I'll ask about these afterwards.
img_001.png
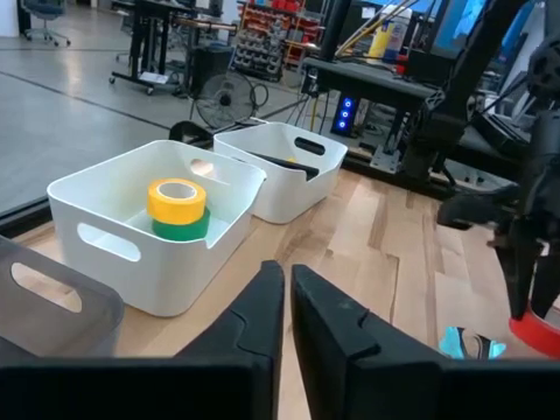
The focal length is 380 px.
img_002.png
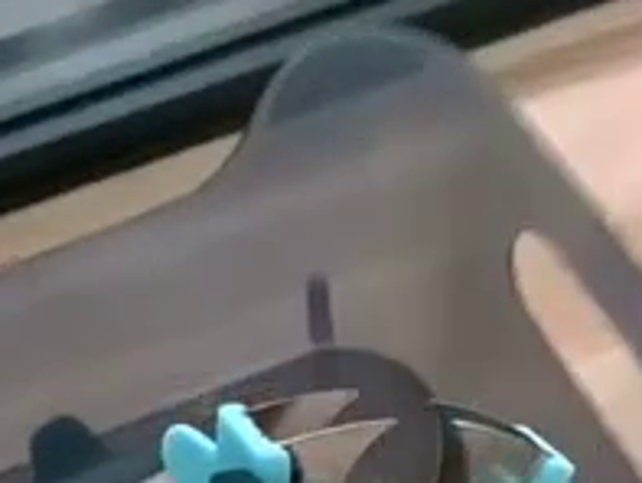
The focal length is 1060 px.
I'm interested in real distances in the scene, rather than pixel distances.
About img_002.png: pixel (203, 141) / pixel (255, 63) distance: 24 mm
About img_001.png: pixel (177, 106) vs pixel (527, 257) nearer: Pixel (527, 257)
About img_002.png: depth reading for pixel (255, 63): 275 mm
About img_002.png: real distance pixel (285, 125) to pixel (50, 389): 87 mm
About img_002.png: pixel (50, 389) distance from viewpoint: 231 mm
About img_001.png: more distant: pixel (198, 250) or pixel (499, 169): Pixel (499, 169)
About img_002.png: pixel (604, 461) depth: 228 mm
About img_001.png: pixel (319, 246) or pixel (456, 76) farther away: Pixel (456, 76)
